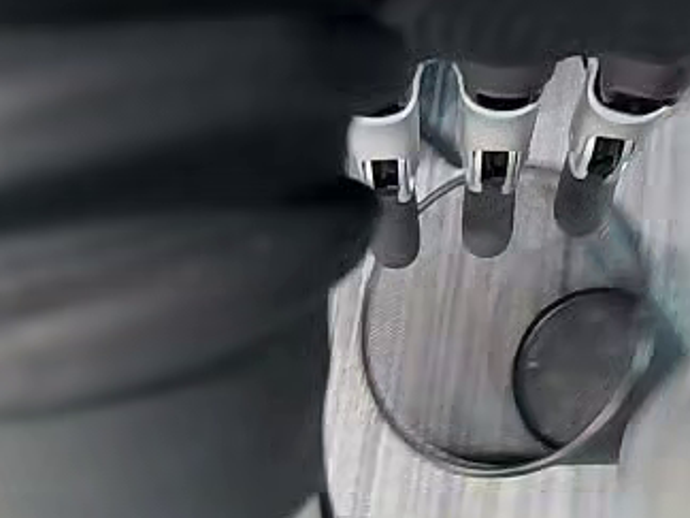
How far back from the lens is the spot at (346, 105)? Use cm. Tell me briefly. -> In camera coordinates, the spot at (346, 105) has a depth of 5.8 centimetres.
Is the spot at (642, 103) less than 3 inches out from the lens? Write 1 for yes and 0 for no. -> 0
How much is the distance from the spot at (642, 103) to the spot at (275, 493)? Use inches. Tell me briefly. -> Measured point to point, the spot at (642, 103) and the spot at (275, 493) are 3.8 inches apart.
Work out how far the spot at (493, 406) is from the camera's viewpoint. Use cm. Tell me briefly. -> The range from the camera to the spot at (493, 406) is 65.1 centimetres.
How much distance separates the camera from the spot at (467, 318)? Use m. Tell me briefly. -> Relative to the camera, the spot at (467, 318) sits at a depth of 0.693 metres.
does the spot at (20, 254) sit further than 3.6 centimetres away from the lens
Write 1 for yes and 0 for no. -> 1
